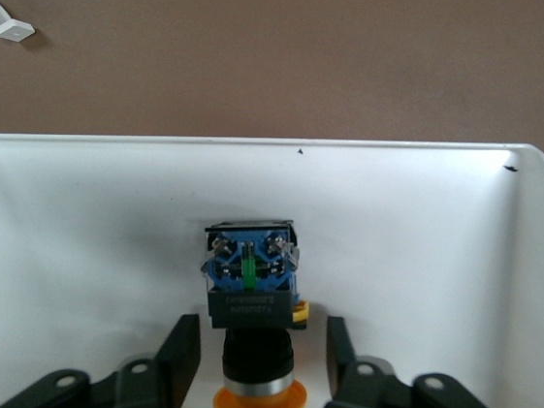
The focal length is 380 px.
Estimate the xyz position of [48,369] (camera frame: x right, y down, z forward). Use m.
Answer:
(-0.117, 0.087, 0.203)

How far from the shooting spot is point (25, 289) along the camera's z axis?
0.20 m

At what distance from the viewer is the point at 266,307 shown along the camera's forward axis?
0.493 feet

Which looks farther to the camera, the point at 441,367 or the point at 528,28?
the point at 528,28

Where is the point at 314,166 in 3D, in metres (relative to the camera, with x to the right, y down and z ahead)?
(0.019, -0.017, 0.166)

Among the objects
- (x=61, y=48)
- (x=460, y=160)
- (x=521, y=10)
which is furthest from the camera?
(x=61, y=48)

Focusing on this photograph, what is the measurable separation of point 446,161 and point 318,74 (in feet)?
0.77

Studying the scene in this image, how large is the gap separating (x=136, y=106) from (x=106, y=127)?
3.9 centimetres

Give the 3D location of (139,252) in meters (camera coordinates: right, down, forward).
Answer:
(-0.067, 0.024, 0.193)

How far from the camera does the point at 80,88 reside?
39.4 centimetres

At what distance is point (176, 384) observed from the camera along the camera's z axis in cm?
12.6

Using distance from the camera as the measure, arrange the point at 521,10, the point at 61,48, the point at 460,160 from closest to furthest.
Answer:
the point at 460,160, the point at 521,10, the point at 61,48

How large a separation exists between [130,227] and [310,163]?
0.10 meters

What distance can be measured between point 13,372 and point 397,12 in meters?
0.40

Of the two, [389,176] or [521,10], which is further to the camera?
[521,10]

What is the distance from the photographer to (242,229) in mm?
157

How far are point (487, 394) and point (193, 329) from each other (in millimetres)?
139

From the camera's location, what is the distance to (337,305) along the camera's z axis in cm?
18.0

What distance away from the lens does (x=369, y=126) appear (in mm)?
364

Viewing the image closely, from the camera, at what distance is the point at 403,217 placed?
170 mm

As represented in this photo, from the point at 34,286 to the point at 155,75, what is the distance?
9.95 inches

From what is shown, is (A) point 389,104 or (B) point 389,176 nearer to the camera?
(B) point 389,176

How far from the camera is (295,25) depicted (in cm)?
36.2
